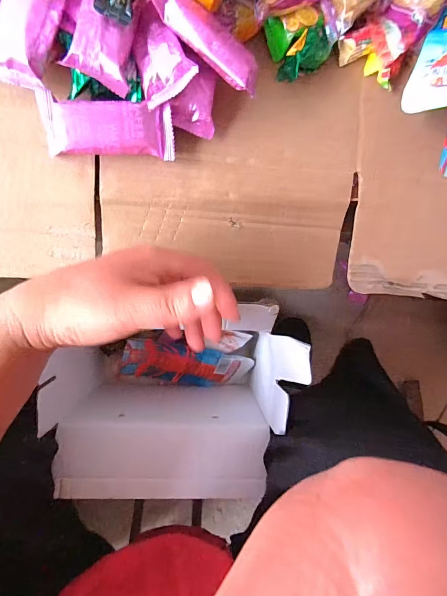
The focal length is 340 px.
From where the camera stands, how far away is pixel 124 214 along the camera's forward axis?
11.47 inches

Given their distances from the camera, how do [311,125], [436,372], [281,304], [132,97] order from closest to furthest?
[132,97], [311,125], [281,304], [436,372]

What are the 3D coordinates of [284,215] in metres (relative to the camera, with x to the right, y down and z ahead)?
(0.056, -0.076, 0.309)

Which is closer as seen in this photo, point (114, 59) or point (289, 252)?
point (114, 59)

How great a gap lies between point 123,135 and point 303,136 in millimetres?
152

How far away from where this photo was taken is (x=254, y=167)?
29.3 centimetres

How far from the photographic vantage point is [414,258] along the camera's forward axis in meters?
0.327

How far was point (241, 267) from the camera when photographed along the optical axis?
32.3 centimetres

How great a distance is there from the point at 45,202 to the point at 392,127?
0.310 meters

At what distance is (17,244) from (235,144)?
206mm

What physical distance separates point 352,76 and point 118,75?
0.204m

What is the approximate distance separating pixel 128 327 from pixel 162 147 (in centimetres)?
15.8

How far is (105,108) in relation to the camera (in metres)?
0.247

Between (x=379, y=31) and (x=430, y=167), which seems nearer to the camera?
(x=379, y=31)

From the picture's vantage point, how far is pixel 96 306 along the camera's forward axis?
19.2 cm

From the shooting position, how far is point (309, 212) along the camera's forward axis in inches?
12.22

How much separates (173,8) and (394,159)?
21.9cm

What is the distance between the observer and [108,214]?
0.290m

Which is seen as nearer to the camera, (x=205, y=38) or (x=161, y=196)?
(x=205, y=38)

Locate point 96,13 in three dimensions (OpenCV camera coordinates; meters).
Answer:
(-0.085, -0.191, 0.224)

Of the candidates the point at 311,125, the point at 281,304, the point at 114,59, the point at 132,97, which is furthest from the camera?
the point at 281,304

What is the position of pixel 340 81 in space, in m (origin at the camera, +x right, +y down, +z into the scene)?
(0.103, -0.192, 0.299)

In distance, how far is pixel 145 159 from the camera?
281mm
